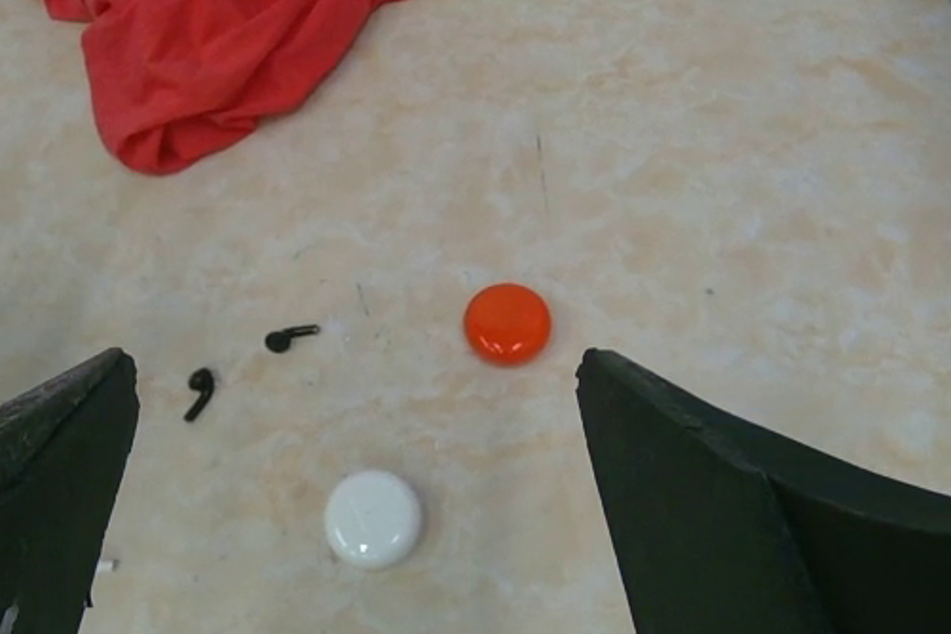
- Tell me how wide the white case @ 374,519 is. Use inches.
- A grasp on the white case @ 374,519 requires a jaw opening of about 2.0 in.
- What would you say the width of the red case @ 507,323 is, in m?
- Edge to edge, the red case @ 507,323 spans 0.048 m.
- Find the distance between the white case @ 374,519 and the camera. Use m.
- In this image, the depth of the white case @ 374,519 is roughly 0.367 m.
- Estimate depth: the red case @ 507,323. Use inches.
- The distance between the lens and the red case @ 507,323 is 16.4 in.
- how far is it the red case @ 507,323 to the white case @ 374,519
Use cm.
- The actual distance between the red case @ 507,323 and the white case @ 374,519 is close to 12.8 cm.
